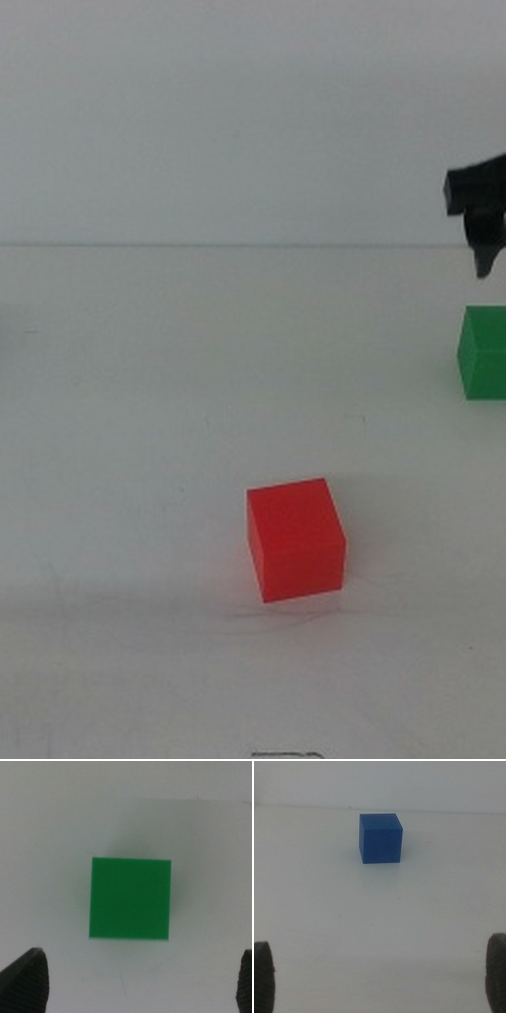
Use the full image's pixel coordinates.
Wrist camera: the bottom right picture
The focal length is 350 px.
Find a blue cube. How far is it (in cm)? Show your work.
Location: (381, 838)
Opposite edges: (381, 814), (381, 863)
Span in the image = 863 - 814 = 49 px
Physical span ≈ 6.8 cm
Distance from the camera = focal length × physical span / span in the image = 350 × 6.8 / 49 = 48.6 cm
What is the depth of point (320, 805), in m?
0.630
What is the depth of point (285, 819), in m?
0.594
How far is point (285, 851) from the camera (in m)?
0.497
